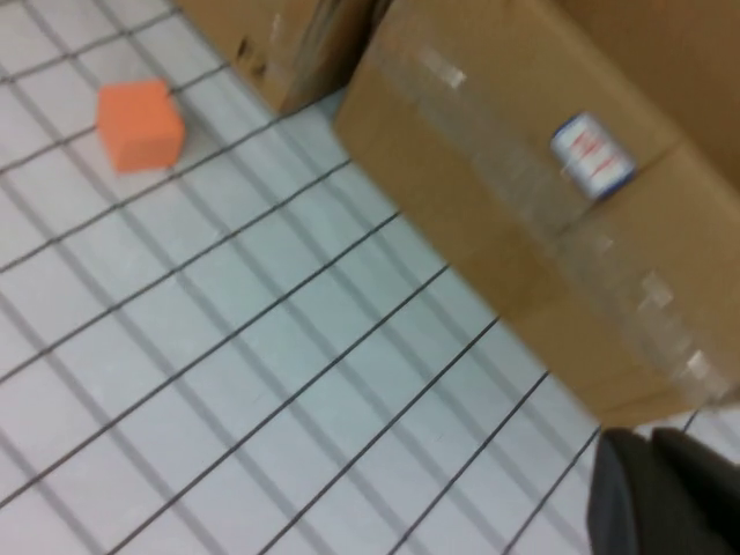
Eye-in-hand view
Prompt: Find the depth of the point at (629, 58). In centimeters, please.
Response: ~48.0 cm.

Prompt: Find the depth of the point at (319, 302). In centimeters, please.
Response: ~42.2 cm.

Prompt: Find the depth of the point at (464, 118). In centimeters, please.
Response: ~38.2 cm.

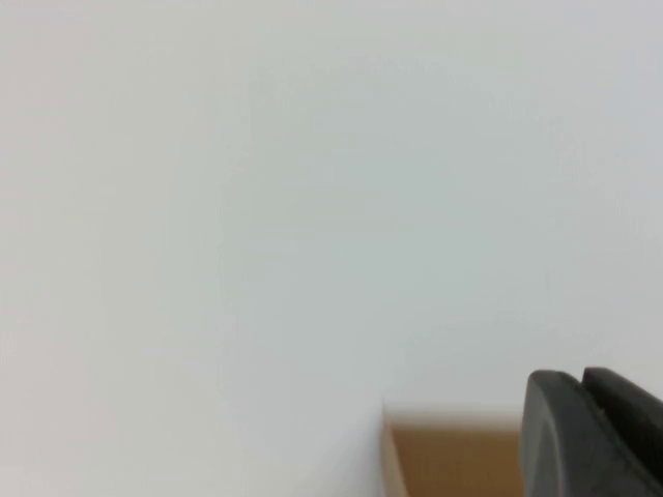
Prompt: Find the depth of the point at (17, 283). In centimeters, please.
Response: ~58.9 cm.

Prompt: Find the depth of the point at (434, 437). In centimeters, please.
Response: ~58.9 cm.

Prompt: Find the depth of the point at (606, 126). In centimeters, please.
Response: ~58.3 cm.

